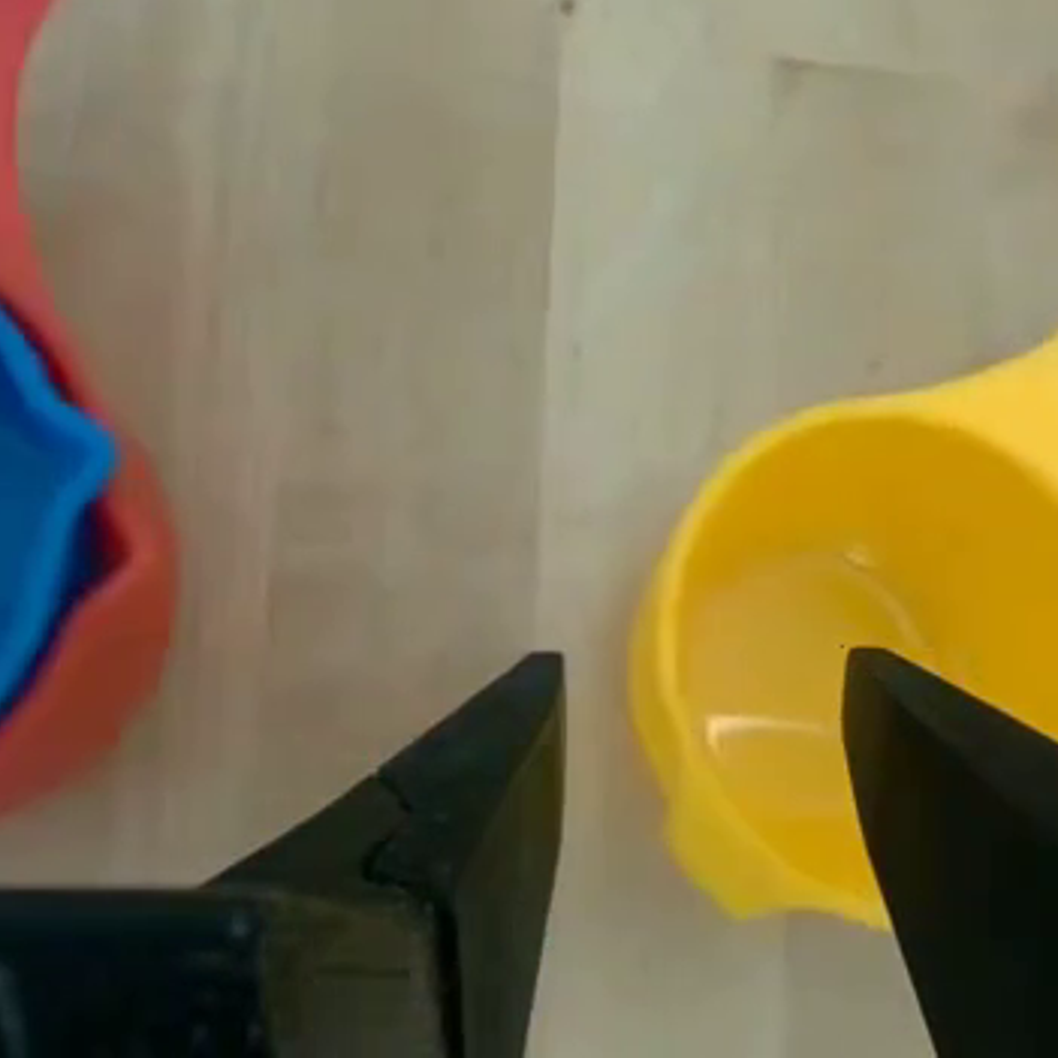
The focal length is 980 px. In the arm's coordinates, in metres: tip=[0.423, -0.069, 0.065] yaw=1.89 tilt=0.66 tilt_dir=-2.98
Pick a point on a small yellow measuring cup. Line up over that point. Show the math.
Small yellow measuring cup: pixel (941, 525)
Going straight down, the gripper lands at: (616, 735)
Error right in the picture ≈ 0.055 m
Error up in the picture ≈ 0.035 m
Picture right, in the arm's axes = (cos(yaw), sin(yaw)) = (cos(1.89), sin(1.89)) = (-0.314, 0.949)
Picture up, in the arm's axes = (-sin(yaw), cos(yaw)) = (-0.949, -0.314)
Move = error right × picture right + error up × picture up = 0.055 × (-0.314, 0.949) + 0.035 × (-0.949, -0.314) = (-0.050, 0.041) m
Target = tip + move = (0.423, -0.069) + (-0.050, 0.041) = (0.373, -0.028) m
Distance to move = √((-0.050)² + 0.041²) = 0.065 m
Lined up already (within 0.02 m)? 0.065 ≥ 0.02, so no
